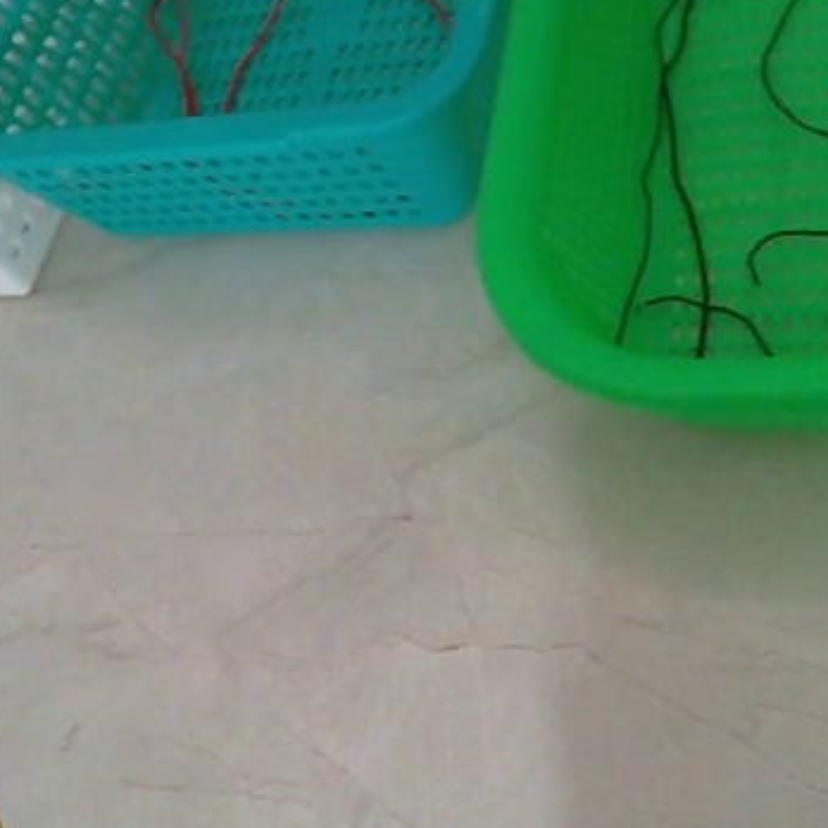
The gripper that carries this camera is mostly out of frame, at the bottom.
Only counting the approach direction, the green basket located at (769, 389) is forward of the fingertip plane by 6.0 inches.
For the fingers to line up with the green basket located at (769, 389), the hand should shift 3.1 inches right.
